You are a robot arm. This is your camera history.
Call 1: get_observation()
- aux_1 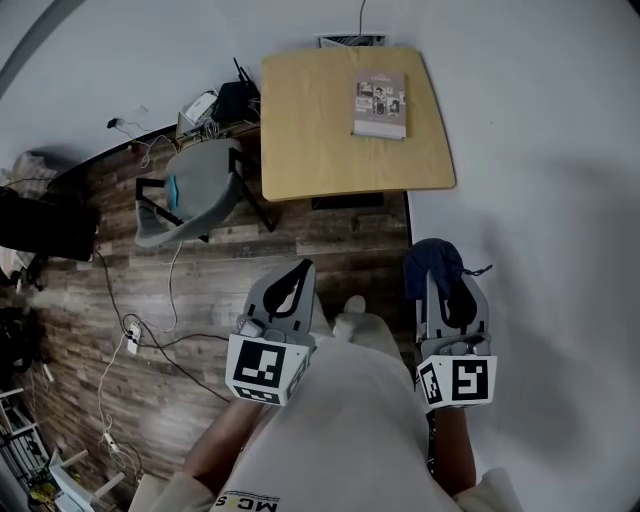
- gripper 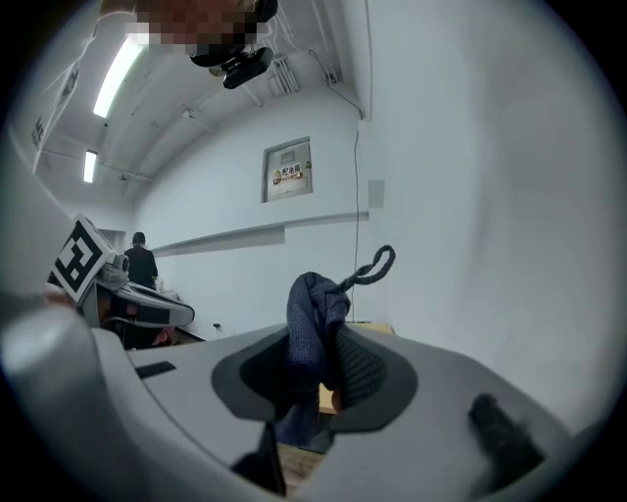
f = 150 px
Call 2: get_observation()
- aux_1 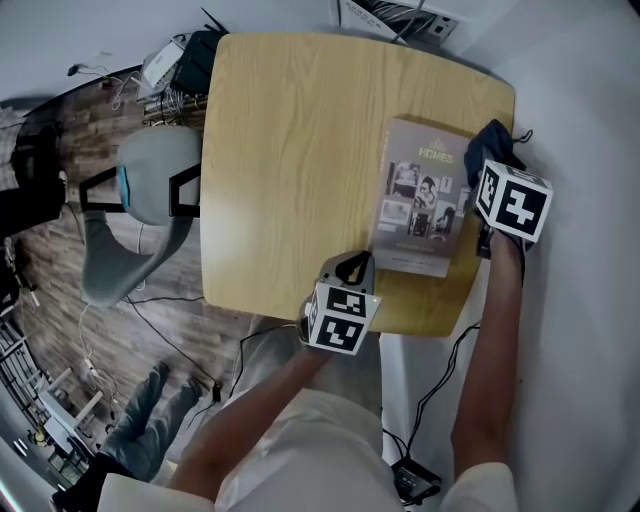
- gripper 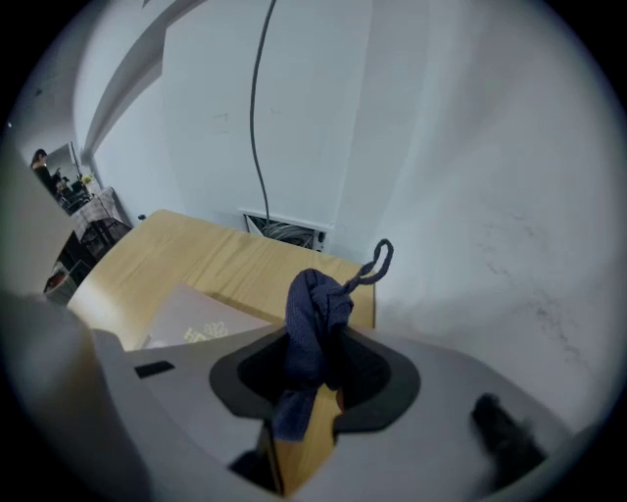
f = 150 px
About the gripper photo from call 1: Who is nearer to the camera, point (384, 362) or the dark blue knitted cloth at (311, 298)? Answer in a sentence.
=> Looking at point (384, 362) and the dark blue knitted cloth at (311, 298), the camera sits closer to point (384, 362).
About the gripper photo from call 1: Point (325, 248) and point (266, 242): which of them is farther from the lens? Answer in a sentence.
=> Of point (325, 248) and point (266, 242), the one sitting further away is point (266, 242).
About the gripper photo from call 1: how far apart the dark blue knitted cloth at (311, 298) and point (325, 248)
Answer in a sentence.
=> The segment joining the dark blue knitted cloth at (311, 298) and point (325, 248) has a length of 3.3 ft.
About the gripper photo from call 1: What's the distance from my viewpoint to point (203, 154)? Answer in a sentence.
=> Seen from the camera, point (203, 154) lies at a depth of 5.2 ft.
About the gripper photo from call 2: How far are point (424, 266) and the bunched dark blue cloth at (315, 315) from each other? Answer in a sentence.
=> Between point (424, 266) and the bunched dark blue cloth at (315, 315), the distance is 0.5 ft.
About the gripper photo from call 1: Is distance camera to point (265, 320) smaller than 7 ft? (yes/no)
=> yes
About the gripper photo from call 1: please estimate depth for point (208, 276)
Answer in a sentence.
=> The depth at point (208, 276) is 5.3 ft.
